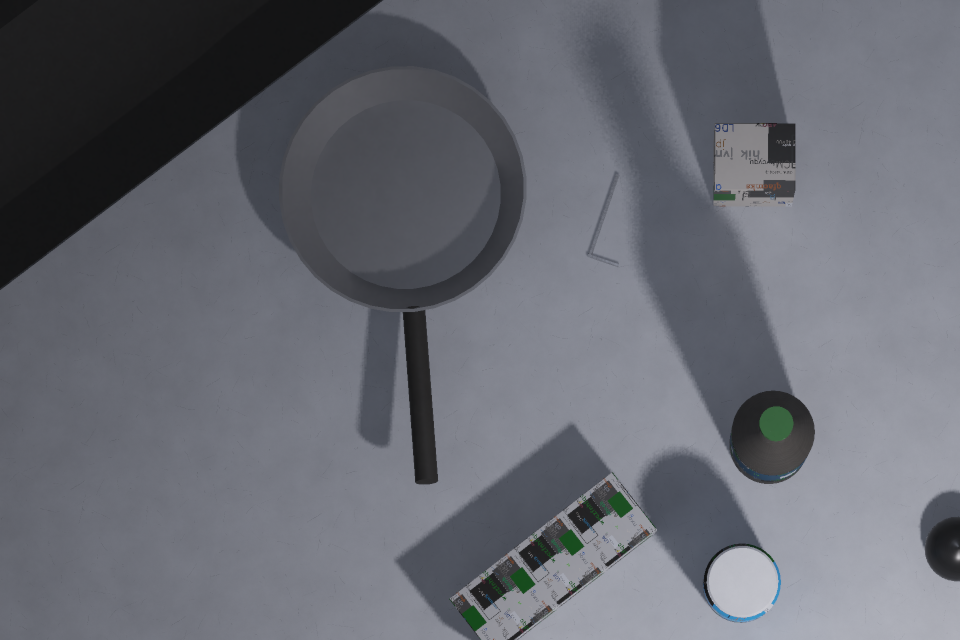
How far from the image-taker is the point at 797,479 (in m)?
3.63

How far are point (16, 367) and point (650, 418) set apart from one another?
0.62 metres

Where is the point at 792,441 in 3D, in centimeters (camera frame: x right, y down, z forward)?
(28.3, 11.0, 340.8)

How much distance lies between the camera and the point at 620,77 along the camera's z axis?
3.68 metres

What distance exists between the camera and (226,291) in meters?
3.68

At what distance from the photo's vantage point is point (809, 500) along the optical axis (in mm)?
3629

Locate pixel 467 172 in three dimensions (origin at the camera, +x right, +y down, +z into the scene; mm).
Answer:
(-12, -144, 3674)

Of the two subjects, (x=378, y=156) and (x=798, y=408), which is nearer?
(x=798, y=408)

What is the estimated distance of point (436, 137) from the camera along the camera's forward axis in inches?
144.83

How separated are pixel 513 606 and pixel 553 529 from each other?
0.269ft

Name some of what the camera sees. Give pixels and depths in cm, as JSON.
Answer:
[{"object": "box", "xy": [754, 164], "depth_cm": 354.4}, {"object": "bottle", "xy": [771, 437], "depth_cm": 333.6}]

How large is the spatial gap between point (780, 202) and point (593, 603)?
1.398ft

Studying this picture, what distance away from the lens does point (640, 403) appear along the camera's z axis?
364.7cm

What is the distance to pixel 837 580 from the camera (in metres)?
3.62

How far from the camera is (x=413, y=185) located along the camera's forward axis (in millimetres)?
3675

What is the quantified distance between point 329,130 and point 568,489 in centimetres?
42.1
